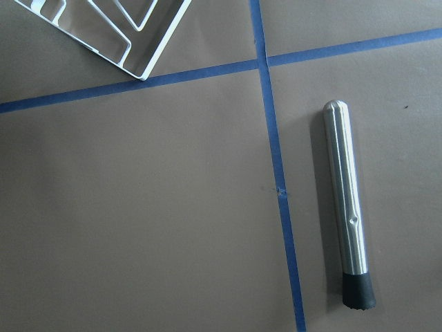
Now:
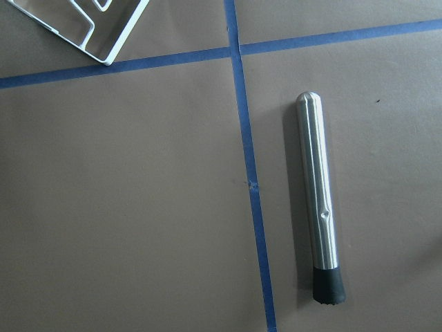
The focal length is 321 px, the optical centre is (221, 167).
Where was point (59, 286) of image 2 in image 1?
[99, 286]
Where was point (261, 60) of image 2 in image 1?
[288, 71]
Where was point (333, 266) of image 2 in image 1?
[362, 272]
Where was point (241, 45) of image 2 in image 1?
[268, 57]
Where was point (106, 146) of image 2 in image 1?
[142, 156]
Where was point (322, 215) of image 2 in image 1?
[351, 221]
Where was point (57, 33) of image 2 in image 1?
[97, 52]
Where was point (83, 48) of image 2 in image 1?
[121, 66]
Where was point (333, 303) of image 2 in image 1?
[363, 308]
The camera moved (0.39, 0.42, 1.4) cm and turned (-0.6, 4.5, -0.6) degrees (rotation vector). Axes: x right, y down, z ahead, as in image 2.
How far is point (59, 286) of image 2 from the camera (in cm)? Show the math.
Match in image 1: (99, 286)
Lens distortion: small
Corrected for the turn = (99, 286) rotated by (0.6, -4.5, 0.6) degrees = (68, 285)
Shift in x = 68 - 59 = 9 px, too small to triangulate
Depth ≈ 32.7 cm
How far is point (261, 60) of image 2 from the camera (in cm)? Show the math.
Match in image 1: (288, 71)
Lens distortion: small
Corrected for the turn = (288, 71) rotated by (0.6, -4.5, 0.6) degrees = (263, 69)
Shift in y = 69 - 60 = 9 px, too small to triangulate
Depth ≈ 31.4 cm
